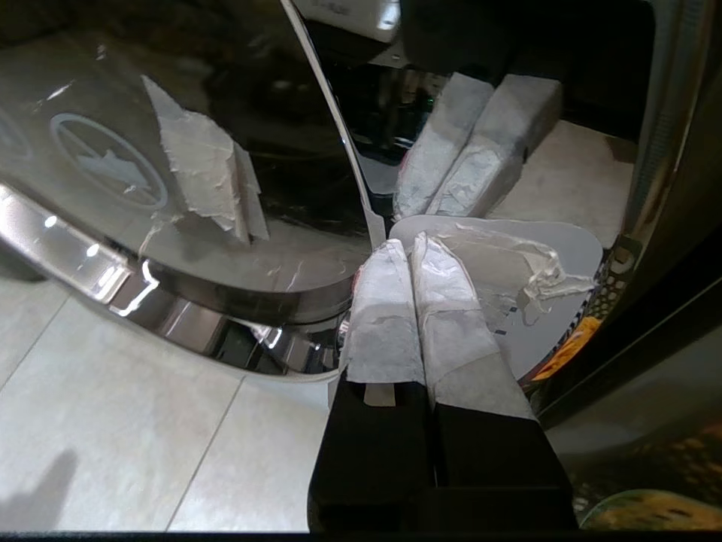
Input: How much deeper does point (54, 397) sit in the image than point (288, 72)? Answer in inches.
Output: 21.4
Input: How much deeper does point (111, 345) sit in the image than point (142, 129)? Answer in inches.
Output: 20.4
Input: How much deeper does point (65, 351) sit in the image than point (174, 47)? Answer in inches.
Output: 22.6
Input: How far back from the lens is point (107, 410)? Answer in inches.
Output: 28.4
